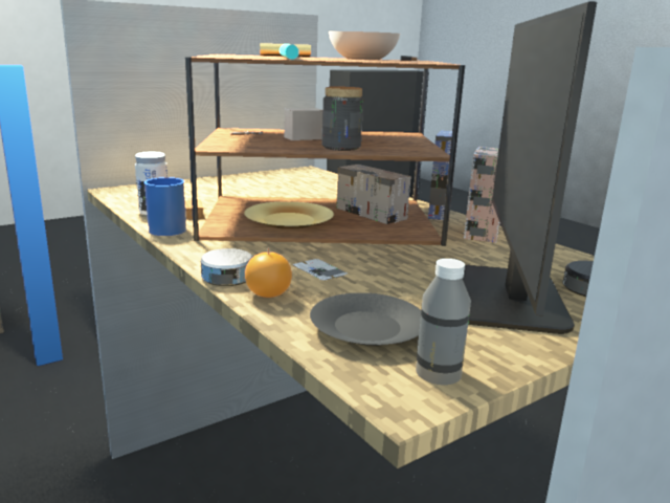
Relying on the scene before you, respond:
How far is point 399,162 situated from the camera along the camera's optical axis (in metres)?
2.86

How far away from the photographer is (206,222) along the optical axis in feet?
3.88

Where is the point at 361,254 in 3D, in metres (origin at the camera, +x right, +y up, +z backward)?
(0.049, -0.005, -1.061)

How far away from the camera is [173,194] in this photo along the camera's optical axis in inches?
43.26

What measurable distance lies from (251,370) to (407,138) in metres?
1.01

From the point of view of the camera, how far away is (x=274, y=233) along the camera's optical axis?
113.4 centimetres

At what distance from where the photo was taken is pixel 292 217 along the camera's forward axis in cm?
122.9

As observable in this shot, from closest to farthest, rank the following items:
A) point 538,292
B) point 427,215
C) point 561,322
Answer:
point 538,292, point 561,322, point 427,215

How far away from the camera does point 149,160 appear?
3.917 feet

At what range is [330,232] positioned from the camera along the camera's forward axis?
1.15 m

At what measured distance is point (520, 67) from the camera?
88.7 cm

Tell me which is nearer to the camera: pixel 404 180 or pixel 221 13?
pixel 404 180

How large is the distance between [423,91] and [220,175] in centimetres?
51.3

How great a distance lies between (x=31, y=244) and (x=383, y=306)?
5.487 feet

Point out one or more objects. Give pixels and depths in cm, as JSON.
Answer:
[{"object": "bowl", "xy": [363, 44], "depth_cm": 114.8}, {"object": "box", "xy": [373, 193], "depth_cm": 122.9}, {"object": "jar", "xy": [342, 118], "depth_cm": 107.6}, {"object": "mug", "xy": [165, 205], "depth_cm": 109.9}]

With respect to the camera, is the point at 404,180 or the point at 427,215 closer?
the point at 404,180

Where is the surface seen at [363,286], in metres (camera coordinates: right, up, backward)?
(0.045, -0.055, -0.917)

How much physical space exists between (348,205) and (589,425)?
0.96 metres
